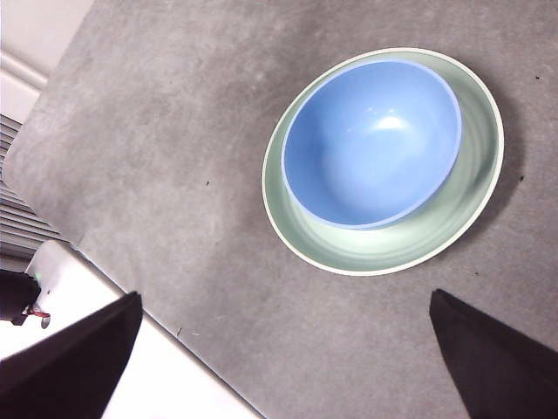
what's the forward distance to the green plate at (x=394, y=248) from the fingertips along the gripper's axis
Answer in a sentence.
Counting only the direction the gripper points, the green plate at (x=394, y=248) is ahead of the jaw tips by 0.173 m.

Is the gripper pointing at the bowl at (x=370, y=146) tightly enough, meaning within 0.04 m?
no

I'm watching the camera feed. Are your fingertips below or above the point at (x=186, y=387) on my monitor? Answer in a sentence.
The fingertips appear above the point at (x=186, y=387) in the photo.

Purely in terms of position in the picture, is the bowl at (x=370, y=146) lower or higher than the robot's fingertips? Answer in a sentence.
In the picture, the bowl at (x=370, y=146) appears higher than the robot's fingertips.

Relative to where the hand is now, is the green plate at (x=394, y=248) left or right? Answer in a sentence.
Relative to my fingers, the green plate at (x=394, y=248) is on my right.

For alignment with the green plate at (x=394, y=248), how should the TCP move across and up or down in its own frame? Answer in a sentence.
The alignment correction needed for the green plate at (x=394, y=248) in the gripper frame is 0.085 m right and 0.069 m down.

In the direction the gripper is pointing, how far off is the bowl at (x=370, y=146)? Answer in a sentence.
The forward distance from the fingertips along the approach axis to the bowl at (x=370, y=146) is 0.241 m.

